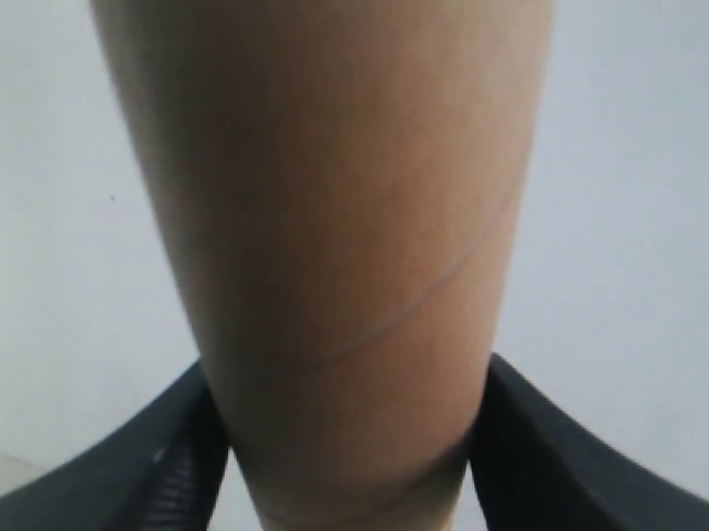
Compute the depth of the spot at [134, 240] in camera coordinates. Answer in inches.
20.1 in
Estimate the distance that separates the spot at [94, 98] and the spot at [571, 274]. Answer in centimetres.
43.6 cm
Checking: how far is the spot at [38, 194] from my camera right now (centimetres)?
53.3 cm
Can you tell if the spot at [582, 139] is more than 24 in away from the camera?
nope
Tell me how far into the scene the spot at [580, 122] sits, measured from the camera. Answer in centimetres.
43.3 cm
